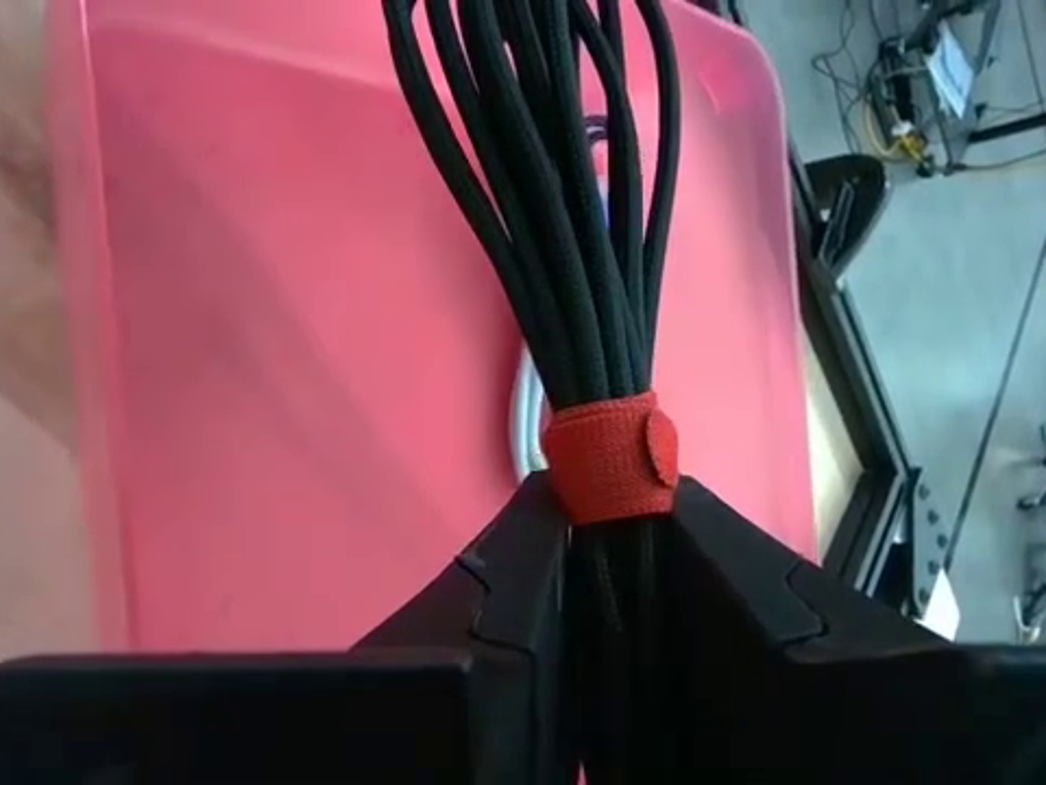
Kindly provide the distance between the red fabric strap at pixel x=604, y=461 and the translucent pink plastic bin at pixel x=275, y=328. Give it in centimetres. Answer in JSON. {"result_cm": 11.8}
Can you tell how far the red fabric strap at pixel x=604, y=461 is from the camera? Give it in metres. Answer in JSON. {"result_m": 0.087}
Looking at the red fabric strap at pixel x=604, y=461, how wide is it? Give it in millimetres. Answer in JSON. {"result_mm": 16}
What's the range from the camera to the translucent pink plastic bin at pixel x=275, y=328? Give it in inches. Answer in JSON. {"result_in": 6.9}
